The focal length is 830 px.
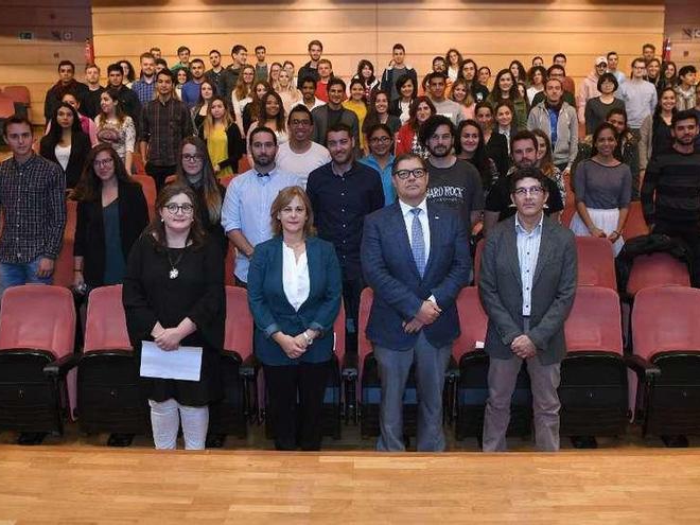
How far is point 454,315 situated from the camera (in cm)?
357

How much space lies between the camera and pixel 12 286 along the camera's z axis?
172 inches

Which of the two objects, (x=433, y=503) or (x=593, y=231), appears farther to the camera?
(x=593, y=231)

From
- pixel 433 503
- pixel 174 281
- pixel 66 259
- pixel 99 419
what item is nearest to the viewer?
pixel 433 503

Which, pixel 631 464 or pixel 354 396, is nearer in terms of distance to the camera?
pixel 631 464

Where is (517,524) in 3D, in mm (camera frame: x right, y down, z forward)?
(533, 836, 2646)

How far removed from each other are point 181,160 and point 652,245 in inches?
106

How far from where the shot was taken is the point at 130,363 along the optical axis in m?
3.88

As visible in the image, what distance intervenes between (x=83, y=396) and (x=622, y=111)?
398 cm

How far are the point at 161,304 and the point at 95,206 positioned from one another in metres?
1.26

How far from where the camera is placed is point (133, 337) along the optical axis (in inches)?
133

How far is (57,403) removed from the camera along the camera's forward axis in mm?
3944

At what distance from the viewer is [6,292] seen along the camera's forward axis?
421 cm

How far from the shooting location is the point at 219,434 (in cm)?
394

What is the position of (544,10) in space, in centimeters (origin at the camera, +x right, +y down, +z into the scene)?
(271, -351, 1153)

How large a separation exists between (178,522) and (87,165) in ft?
7.62

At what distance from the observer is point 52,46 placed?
41.1ft

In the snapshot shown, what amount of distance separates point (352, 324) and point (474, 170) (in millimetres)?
1083

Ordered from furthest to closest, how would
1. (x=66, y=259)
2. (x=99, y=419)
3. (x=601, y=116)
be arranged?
(x=601, y=116) → (x=66, y=259) → (x=99, y=419)

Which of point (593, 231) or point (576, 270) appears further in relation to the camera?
point (593, 231)

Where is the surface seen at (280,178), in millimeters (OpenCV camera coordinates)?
(-363, -439, 4351)

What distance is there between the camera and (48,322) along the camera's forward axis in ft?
13.9

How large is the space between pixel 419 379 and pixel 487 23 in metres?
8.96
